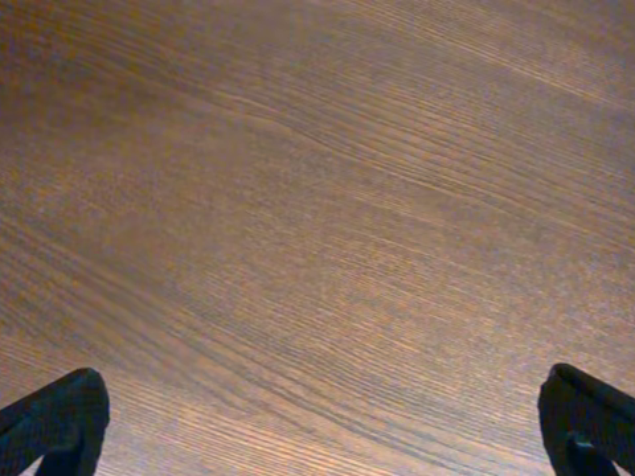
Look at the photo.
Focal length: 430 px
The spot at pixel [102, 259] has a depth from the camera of 271 mm.
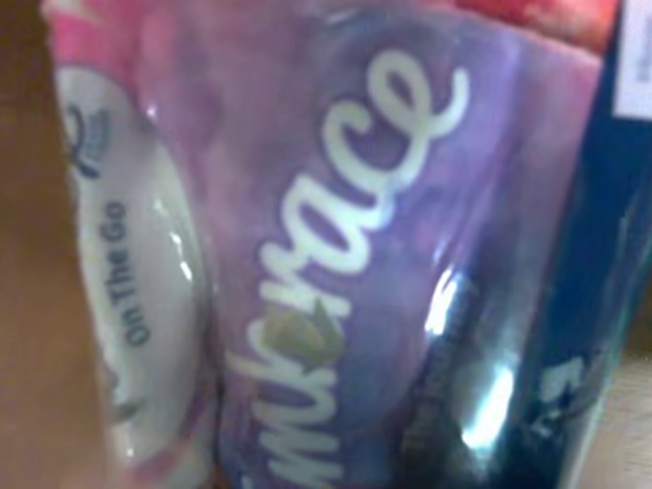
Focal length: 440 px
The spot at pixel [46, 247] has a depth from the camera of 139 mm.
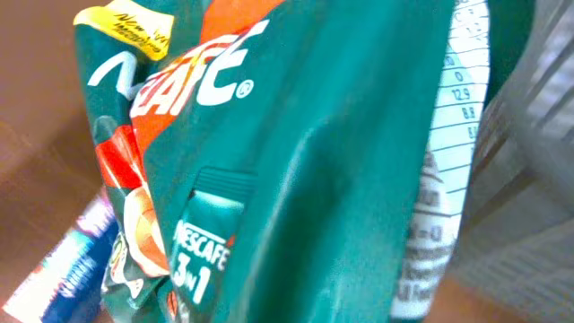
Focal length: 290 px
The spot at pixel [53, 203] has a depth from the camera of 471 mm.
